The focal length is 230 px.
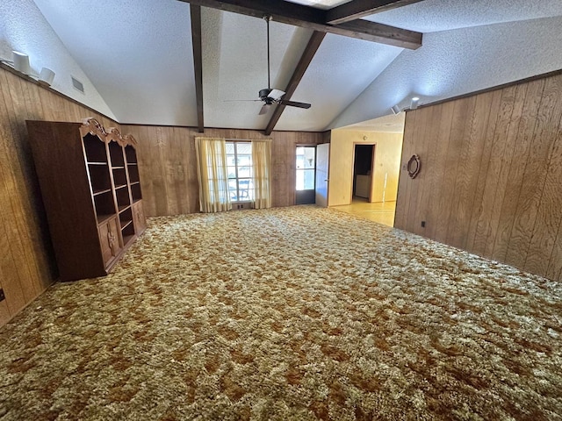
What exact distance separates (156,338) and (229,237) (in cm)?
240

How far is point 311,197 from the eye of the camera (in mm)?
7488

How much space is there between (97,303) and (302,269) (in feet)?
7.04

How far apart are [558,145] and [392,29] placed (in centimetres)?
257

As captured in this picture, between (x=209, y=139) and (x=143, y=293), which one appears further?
(x=209, y=139)

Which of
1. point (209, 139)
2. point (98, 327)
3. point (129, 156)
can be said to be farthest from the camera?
point (209, 139)

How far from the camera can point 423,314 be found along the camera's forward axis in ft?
6.75

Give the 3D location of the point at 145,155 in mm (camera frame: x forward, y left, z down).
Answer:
(5637, 3287, -1330)

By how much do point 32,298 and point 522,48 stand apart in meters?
5.80

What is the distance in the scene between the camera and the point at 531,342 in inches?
68.1

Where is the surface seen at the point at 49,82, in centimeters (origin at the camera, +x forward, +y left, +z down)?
(256, 255, -142)

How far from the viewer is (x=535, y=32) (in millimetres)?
2496

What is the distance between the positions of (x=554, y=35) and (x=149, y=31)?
466cm

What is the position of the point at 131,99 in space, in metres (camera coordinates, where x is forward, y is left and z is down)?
(4.56, 2.93, -2.18)

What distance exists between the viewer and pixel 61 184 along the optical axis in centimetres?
245

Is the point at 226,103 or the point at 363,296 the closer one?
the point at 363,296

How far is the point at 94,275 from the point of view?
2.71m

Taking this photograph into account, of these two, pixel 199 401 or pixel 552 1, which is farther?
pixel 552 1

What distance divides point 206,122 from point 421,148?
4.72 m

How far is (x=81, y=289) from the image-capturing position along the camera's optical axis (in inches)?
97.2

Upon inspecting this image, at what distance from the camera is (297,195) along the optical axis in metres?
7.30

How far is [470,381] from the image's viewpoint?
1.43m

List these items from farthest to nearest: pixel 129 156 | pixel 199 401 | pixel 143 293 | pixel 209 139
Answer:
pixel 209 139, pixel 129 156, pixel 143 293, pixel 199 401
